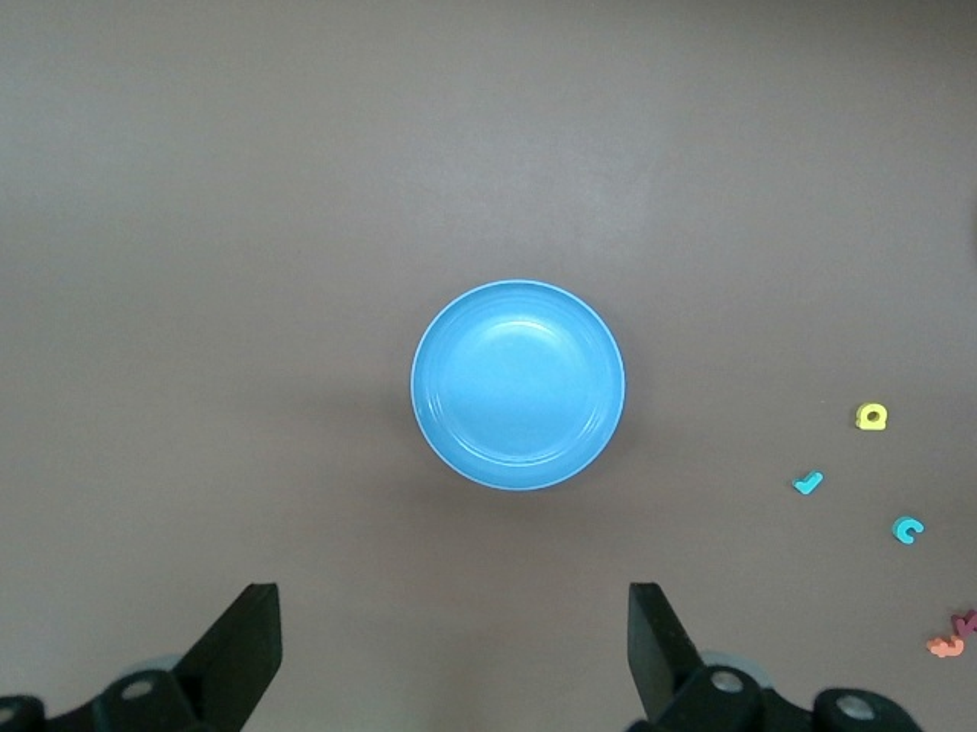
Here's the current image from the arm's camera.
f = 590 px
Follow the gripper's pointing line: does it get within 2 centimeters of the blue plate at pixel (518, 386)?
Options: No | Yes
No
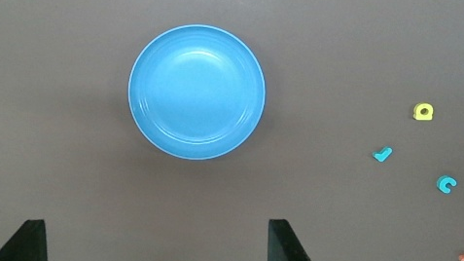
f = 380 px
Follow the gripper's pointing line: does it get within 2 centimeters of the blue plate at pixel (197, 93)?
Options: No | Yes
No
